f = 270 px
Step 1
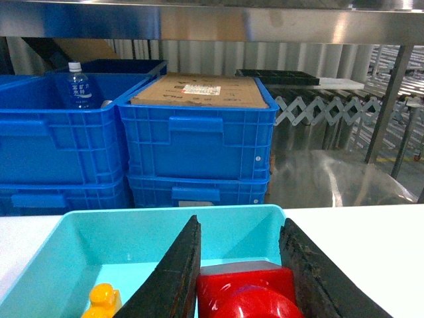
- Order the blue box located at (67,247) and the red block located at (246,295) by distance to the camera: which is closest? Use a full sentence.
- In the comparison between the blue box located at (67,247) and the red block located at (246,295), the closer to the camera is the red block.
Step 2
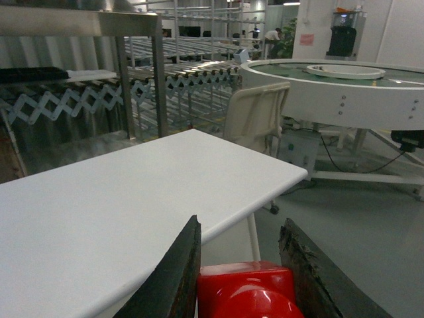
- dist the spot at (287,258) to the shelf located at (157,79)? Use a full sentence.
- distance from the spot at (287,258) to the shelf located at (157,79) is roughly 1247 millimeters
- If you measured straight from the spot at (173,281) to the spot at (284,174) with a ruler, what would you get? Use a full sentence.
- Measured point to point, the spot at (173,281) and the spot at (284,174) are 670 millimeters apart.
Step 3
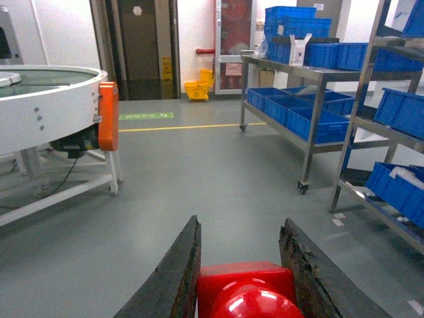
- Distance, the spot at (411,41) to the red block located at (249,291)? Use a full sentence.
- Measured point to point, the spot at (411,41) and the red block located at (249,291) are 1476 millimeters apart.
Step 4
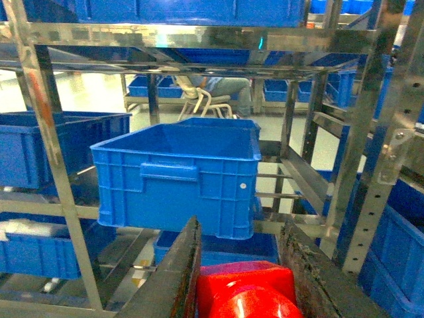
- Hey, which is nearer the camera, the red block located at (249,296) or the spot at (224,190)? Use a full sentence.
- Comparing the red block located at (249,296) with the spot at (224,190), the nearer to the camera is the red block located at (249,296).
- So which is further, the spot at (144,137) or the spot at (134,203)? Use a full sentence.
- Between the spot at (144,137) and the spot at (134,203), the more distant from the lens is the spot at (144,137).
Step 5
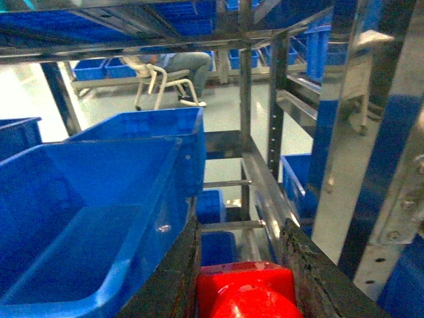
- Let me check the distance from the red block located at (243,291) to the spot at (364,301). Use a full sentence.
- Taking depth into account, the red block located at (243,291) and the spot at (364,301) are 30 millimeters apart.
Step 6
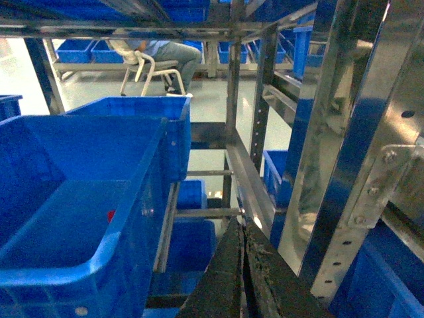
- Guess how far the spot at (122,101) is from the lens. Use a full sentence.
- The distance from the camera to the spot at (122,101) is 1006 millimeters.
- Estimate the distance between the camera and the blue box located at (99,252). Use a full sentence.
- The blue box located at (99,252) lies at roughly 223 millimeters from the camera.
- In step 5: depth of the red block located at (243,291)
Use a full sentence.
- The range from the camera to the red block located at (243,291) is 75 millimeters.
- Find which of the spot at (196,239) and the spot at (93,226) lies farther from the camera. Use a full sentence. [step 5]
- In terms of distance to the camera, between the spot at (196,239) and the spot at (93,226) the larger belongs to the spot at (93,226).
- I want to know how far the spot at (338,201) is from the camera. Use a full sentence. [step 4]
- From where the picture was taken, the spot at (338,201) is about 592 millimeters away.
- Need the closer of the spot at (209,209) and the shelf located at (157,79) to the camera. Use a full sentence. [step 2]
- Of the spot at (209,209) and the shelf located at (157,79), the one in front from the camera's view is the spot at (209,209).
